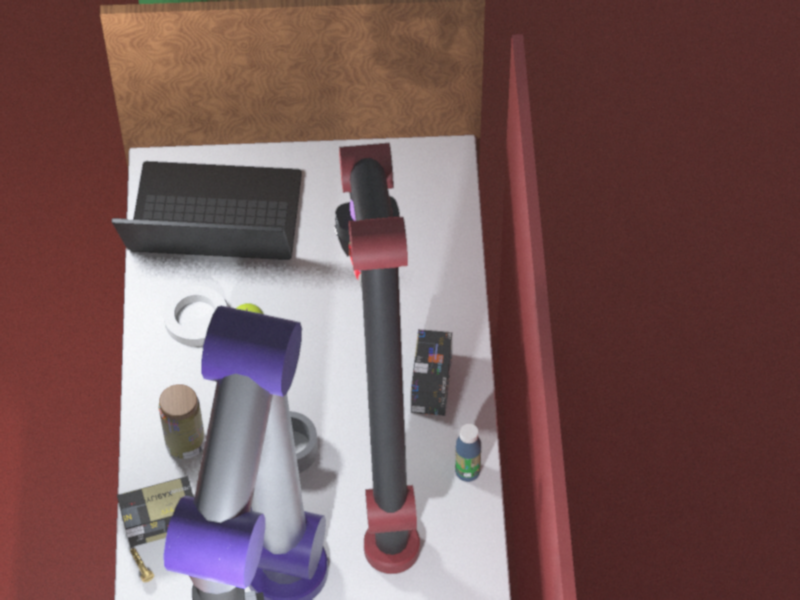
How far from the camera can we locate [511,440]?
4.532 metres

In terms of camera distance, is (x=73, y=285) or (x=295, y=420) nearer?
(x=295, y=420)

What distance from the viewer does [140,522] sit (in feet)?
12.245

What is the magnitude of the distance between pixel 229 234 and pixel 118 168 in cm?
121.9

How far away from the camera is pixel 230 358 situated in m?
3.073

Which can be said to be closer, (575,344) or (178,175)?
(178,175)

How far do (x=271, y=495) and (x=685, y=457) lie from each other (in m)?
1.485

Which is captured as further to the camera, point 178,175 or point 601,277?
point 601,277

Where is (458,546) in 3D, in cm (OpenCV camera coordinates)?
(9.8, 41.4, 378.0)

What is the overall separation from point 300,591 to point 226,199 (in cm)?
83.4

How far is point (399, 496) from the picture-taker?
360.1cm

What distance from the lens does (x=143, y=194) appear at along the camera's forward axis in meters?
4.183

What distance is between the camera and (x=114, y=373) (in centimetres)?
481.1

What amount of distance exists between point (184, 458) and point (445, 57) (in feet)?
2.851

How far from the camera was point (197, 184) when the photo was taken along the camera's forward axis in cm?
419.5

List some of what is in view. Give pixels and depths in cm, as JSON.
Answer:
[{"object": "bottle", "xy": [468, 454], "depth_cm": 377.2}, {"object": "jar", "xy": [181, 421], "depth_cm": 377.5}]

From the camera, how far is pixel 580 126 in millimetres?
5176

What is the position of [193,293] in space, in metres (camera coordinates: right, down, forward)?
(-0.371, -0.012, 4.043)
